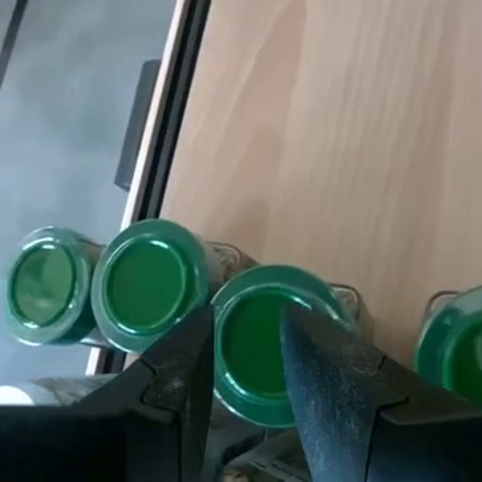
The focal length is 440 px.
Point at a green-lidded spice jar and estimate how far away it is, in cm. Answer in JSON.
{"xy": [51, 319], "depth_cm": 15.1}
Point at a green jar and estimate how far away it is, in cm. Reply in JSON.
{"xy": [158, 272], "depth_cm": 13.9}
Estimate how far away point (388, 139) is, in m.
0.227
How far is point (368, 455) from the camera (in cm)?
6.3
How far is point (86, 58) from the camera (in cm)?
160.3
